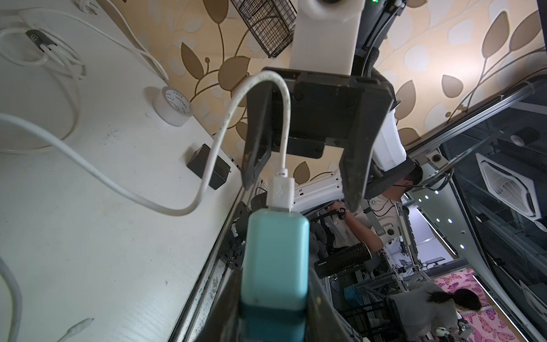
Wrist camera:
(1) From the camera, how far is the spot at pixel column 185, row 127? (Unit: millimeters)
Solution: Depth: 571 mm.
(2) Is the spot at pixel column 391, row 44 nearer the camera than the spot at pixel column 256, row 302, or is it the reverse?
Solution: It looks like the spot at pixel column 256, row 302 is nearer.
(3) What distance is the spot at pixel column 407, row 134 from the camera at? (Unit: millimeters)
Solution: That's 664 mm.
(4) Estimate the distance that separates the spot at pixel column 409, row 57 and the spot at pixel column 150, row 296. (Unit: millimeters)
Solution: Estimated: 827 mm.
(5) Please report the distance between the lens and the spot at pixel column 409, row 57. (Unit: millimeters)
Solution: Estimated at 570 mm.
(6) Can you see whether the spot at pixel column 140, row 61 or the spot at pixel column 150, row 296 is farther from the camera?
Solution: It would be the spot at pixel column 140, row 61.
